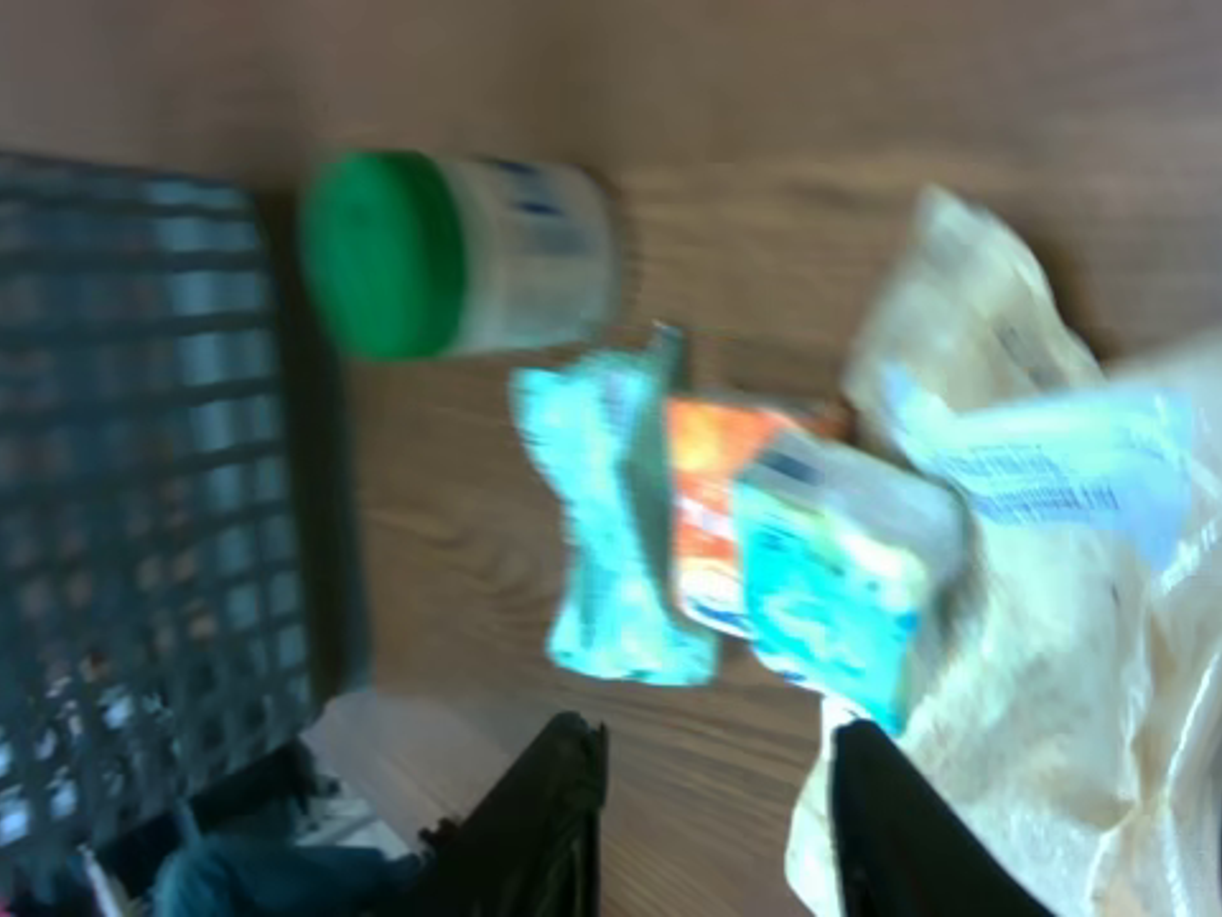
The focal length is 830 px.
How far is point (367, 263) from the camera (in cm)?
25.8
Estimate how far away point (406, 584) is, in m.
0.491
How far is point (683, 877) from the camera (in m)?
0.348
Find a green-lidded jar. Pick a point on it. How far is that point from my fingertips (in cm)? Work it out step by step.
Where the fingertips would meet: at (734, 758), depth ≈ 9.5 cm
Green-lidded jar: at (456, 245), depth ≈ 24.9 cm
Forward = object depth − fingertip depth = 24.9 − 9.5 = 15.4 cm
Right of the fingertips ≈ -8.4 cm
Down from the fingertips ≈ -9.8 cm
Straight-line distance = √(forward² + right² + down²) = √(15.4² + (-8.4)² + (-9.8)²) = 20.1 cm
